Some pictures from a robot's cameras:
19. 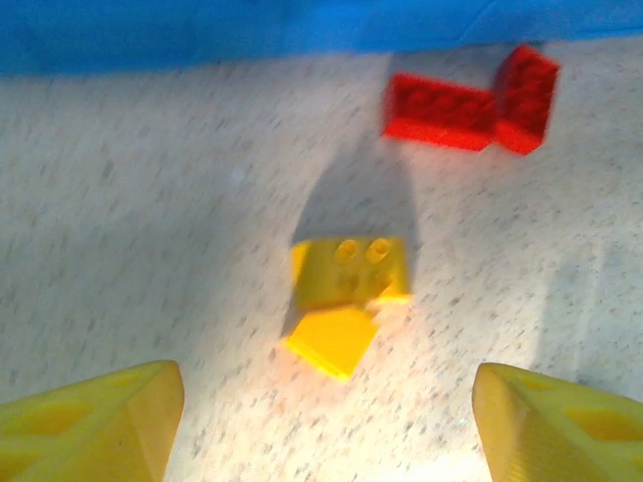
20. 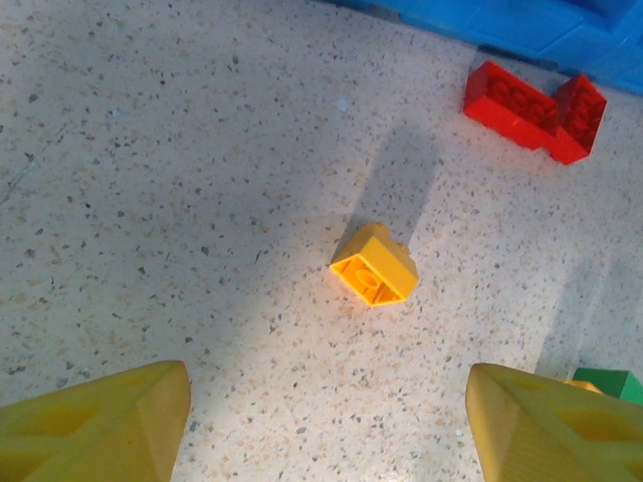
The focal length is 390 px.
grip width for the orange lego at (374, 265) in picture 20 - 4.1 centimetres.
